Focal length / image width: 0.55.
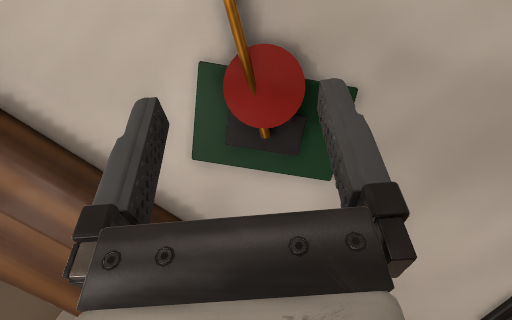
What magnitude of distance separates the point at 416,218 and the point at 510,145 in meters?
0.069

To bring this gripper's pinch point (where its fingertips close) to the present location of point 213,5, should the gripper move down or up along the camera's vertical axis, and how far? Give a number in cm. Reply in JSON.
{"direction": "up", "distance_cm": 5.4}

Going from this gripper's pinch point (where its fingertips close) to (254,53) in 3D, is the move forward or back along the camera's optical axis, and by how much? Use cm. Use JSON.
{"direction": "forward", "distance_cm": 2.1}

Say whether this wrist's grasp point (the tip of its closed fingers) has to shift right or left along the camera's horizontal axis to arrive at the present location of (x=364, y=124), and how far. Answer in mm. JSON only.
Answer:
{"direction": "right", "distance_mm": 45}

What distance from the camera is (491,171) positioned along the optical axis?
180 mm

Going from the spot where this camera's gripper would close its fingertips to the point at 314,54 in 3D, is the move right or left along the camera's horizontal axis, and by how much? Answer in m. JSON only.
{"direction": "right", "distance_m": 0.039}

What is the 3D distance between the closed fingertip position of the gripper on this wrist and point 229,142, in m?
0.046

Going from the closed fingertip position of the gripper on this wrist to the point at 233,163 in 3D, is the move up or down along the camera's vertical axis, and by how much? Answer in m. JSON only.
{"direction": "down", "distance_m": 0.028}

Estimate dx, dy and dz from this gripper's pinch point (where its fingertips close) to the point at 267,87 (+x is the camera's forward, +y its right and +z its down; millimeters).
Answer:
(25, 13, -13)

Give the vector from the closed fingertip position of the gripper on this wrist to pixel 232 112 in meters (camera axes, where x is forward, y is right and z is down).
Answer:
(0.029, -0.006, 0.000)

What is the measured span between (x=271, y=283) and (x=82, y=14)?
166 millimetres

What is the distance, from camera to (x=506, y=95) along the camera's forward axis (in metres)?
0.160

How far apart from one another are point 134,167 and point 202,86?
7.6 cm

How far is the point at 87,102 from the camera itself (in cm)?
16.9

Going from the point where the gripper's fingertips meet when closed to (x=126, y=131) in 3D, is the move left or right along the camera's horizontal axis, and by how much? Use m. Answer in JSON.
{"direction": "left", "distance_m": 0.043}

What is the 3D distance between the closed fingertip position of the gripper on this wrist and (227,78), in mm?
31

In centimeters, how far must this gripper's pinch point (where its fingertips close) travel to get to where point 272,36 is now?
4.9

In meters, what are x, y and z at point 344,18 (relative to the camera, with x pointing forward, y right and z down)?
(0.147, 0.046, -0.073)

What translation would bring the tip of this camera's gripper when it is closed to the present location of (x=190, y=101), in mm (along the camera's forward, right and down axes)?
(40, -31, -9)

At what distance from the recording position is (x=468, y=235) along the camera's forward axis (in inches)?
7.87
